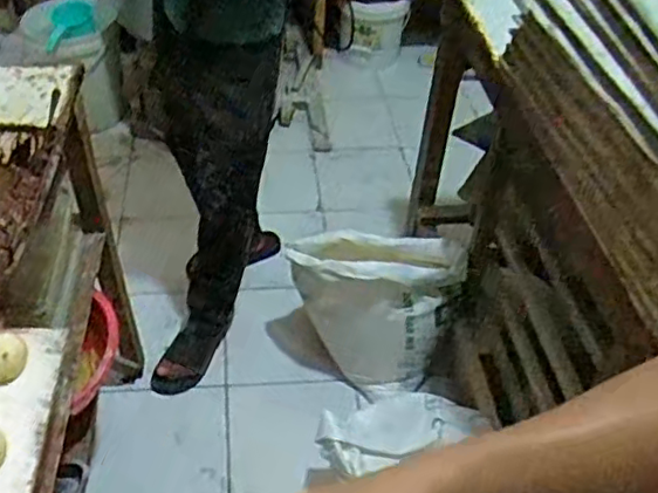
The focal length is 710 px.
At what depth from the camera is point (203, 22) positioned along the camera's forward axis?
1.53 metres

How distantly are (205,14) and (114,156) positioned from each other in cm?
90.2

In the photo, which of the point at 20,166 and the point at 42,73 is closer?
the point at 20,166

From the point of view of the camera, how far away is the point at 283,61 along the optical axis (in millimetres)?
1448

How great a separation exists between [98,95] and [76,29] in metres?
0.23

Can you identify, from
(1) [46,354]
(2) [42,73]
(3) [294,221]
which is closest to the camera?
(1) [46,354]

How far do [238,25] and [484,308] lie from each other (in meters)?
0.95

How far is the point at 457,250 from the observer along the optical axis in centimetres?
75.6

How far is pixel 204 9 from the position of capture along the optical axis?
1.50m

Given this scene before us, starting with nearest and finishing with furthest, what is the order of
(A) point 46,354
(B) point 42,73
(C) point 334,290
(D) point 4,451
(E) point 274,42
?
(D) point 4,451 → (A) point 46,354 → (C) point 334,290 → (B) point 42,73 → (E) point 274,42

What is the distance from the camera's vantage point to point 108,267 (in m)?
1.34

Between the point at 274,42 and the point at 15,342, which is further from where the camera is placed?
the point at 274,42

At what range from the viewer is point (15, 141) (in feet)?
3.23

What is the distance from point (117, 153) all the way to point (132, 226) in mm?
250

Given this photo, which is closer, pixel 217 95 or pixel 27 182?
pixel 27 182

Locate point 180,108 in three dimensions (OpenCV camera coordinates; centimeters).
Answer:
(-36.0, -33.5, 167.8)

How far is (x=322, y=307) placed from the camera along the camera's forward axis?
3.121ft

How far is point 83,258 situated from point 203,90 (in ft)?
1.71

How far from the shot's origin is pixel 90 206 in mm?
1284

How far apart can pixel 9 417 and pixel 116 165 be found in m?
1.64

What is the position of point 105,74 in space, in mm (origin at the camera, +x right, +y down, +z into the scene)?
(-766, -592, 2347)

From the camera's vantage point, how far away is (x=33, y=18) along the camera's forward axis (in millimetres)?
2490

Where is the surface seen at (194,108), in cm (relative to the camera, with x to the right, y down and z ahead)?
(-31.8, -32.8, 164.4)
